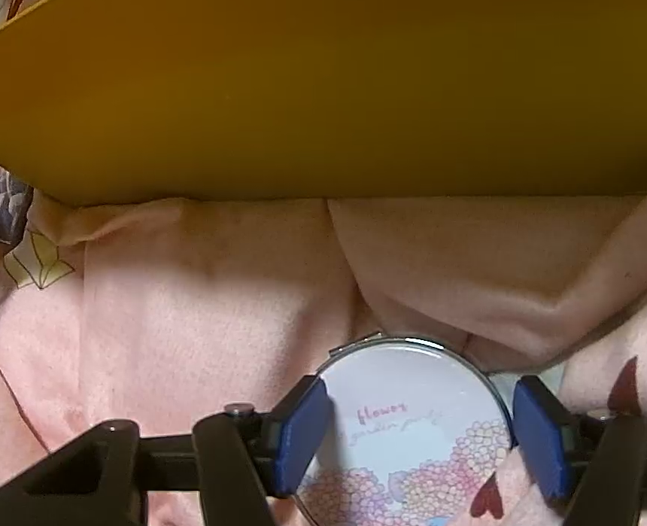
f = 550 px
The point at (290, 144) and the point at (608, 507): which of them is farther from the lens?
A. the point at (608, 507)
B. the point at (290, 144)
B.
The point at (491, 166) and the point at (611, 300): which of them is farther from the lens?
A. the point at (611, 300)
B. the point at (491, 166)
B.
how about the point at (407, 502), is it farther than 30 centimetres from the camera
A. Yes
B. No
B.
Depth of the point at (333, 497) from the viewer?
A. 16 centimetres
B. 26 centimetres
A.
What depth would a depth sensor at the camera report for the point at (354, 133)?
A. 16 centimetres
B. 8 centimetres
A.
